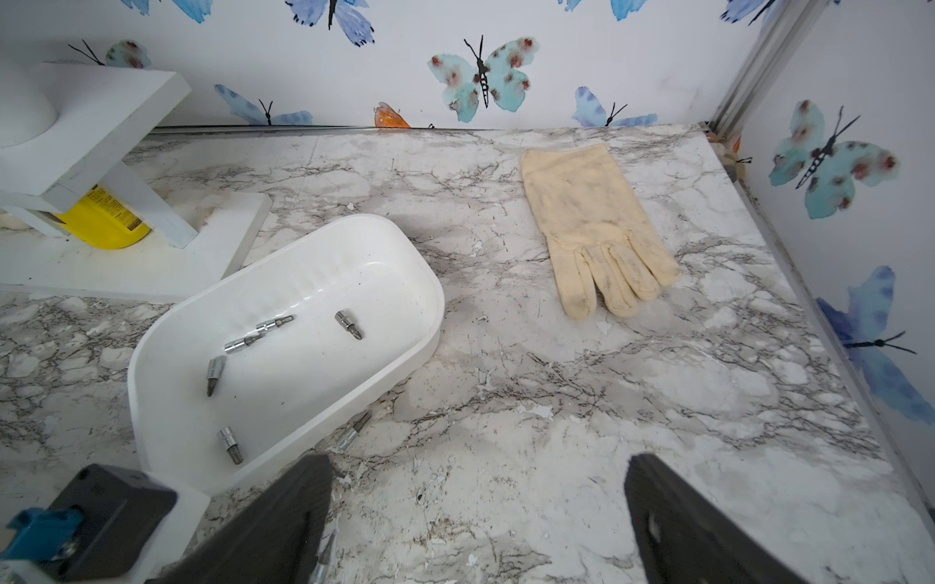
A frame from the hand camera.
Q: How far across, left or right, is the cream glove seen at (605, 246) from the jaws, in cm? Round it. Use a full sentence.
A: Centering the tool tip on the cream glove seen at (605, 246) calls for a sideways translation of 15cm right.
Q: If the end effector travels 20cm straight along where it's pointed, does it stop short of the cream glove seen at (605, 246)?
A: Yes.
